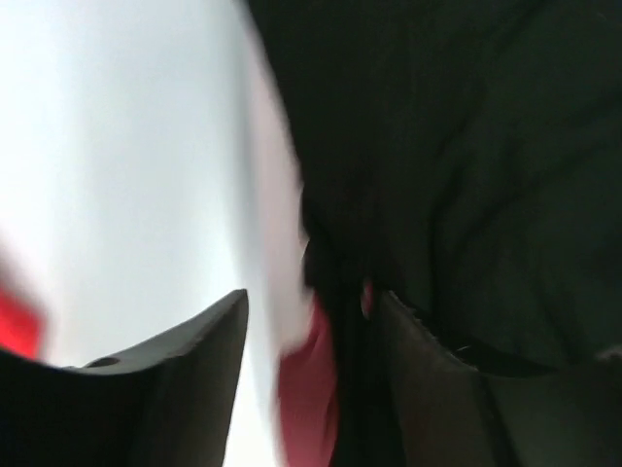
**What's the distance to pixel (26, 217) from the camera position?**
242 millimetres.

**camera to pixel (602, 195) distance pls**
221 millimetres.

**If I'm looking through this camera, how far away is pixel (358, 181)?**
226 millimetres.

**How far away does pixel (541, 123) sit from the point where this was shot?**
228 millimetres.

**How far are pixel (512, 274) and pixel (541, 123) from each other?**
97 millimetres.

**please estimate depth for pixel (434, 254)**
228 millimetres.

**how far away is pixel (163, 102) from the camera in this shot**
247 millimetres.

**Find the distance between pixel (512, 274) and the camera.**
229 millimetres.

